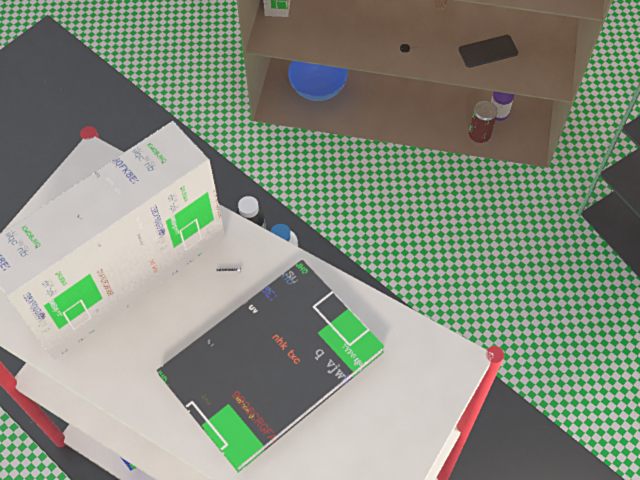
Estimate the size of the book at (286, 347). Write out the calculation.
Real span ≈ 18.0 cm
Edge pixels: (197, 421), (342, 302)
Apparent span = sqrt((342 - 197)^2 + (421 - 302)^2) = 188 px
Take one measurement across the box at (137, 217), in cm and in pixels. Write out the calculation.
Real span ≈ 20.8 cm
Edge pixels: (14, 306), (210, 166)
Apparent span = sqrt((210 - 14)^2 + (306 - 166)^2) = 241 px
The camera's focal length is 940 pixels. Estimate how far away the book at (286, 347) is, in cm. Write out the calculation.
Depth = focal length * real span / apparent span = 940 * 18.0 / 188 = 90.0 cm
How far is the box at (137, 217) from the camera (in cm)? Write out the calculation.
Depth = focal length * real span / apparent span = 940 * 20.8 / 241 = 81.1 cm
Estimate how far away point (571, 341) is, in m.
2.452
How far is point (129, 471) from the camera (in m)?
1.339
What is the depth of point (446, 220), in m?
2.623
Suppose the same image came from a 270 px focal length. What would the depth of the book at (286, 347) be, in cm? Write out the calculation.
Depth = focal length * real span / apparent span = 270 * 18.0 / 188 = 25.9 cm
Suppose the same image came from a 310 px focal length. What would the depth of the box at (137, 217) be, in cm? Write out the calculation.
Depth = focal length * real span / apparent span = 310 * 20.8 / 241 = 26.8 cm
